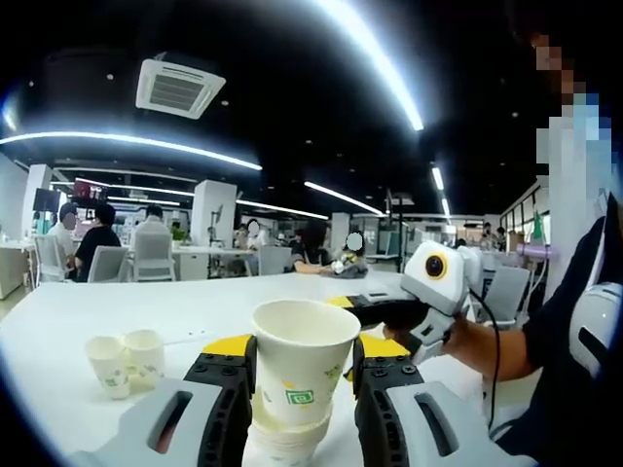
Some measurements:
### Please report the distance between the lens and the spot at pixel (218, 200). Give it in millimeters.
5298

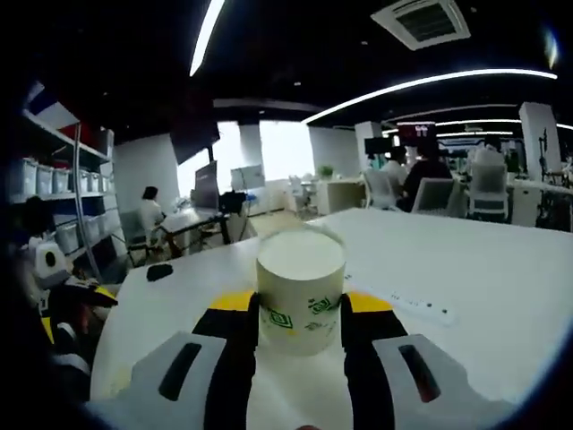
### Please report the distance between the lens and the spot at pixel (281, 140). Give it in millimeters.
5162

